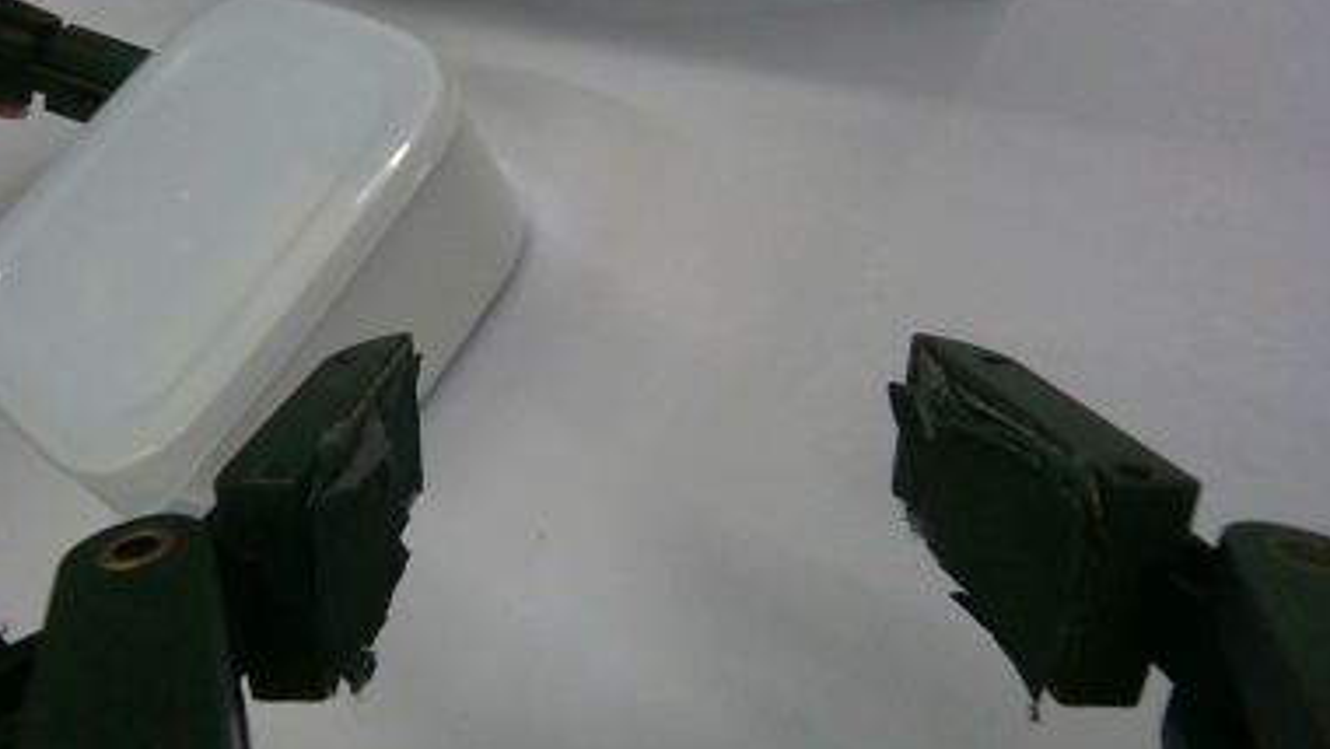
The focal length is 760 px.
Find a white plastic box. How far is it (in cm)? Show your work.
Pixel: (271, 218)
Endpoints: (54, 458), (442, 70)
Span in pixels = √((442 - 54)² + (458 - 70)²) = 549 px
Actual span ≈ 11.7 cm
Depth = focal length × actual span / span in pixels = 760 × 11.7 / 549 = 16.2 cm
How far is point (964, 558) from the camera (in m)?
0.08
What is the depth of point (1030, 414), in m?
0.07
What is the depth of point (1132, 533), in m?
0.06
